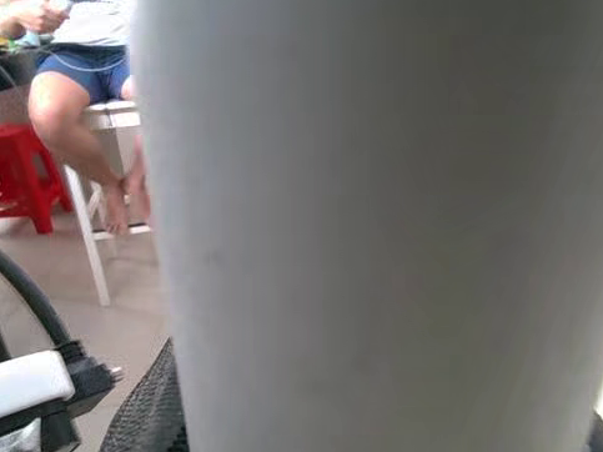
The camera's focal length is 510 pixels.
Is the separation between the point at <371, 45> and the camera under 2 cm?
(A) No
(B) Yes
Answer: (A)
What is the depth value of the point at <292, 186>?
(A) 5 cm
(B) 7 cm
Answer: (A)
i need the depth for the point at <386, 277>
(A) 10 cm
(B) 5 cm
Answer: (B)
How far away does the point at <165, 396> sit from the point where this was shot?
(A) 13 cm
(B) 7 cm
Answer: (B)
Distance of the point at <467, 357> from the lens?
(A) 5 cm
(B) 9 cm
Answer: (A)
